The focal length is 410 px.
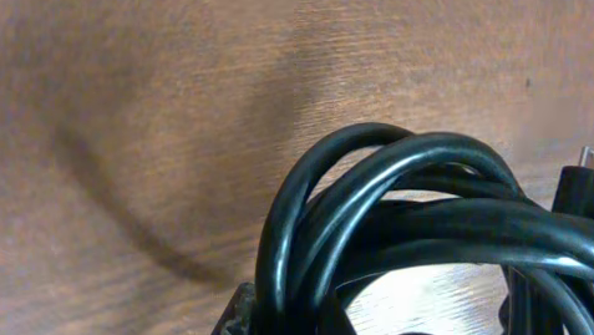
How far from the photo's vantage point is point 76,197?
156 millimetres

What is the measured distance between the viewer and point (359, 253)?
3.51 inches

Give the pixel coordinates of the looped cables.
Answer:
(442, 232)

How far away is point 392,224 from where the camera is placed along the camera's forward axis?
91mm

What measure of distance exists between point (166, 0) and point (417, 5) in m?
0.117

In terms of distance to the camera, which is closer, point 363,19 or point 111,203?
point 111,203

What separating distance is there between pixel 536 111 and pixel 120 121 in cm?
20.3

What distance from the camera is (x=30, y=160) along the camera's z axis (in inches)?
5.99

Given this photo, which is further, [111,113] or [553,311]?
[111,113]

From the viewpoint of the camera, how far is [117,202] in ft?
0.523

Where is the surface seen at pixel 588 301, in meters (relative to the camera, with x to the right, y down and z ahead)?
(0.067, 0.031, 0.092)

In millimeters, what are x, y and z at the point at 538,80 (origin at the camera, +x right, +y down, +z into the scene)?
(128, -46, 212)

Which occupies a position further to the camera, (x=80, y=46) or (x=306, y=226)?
(x=80, y=46)

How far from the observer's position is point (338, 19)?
0.185 meters

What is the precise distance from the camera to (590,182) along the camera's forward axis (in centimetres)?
11.0

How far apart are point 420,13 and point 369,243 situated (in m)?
0.147

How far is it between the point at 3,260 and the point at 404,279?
0.542 ft

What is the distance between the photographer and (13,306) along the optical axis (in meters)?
0.149
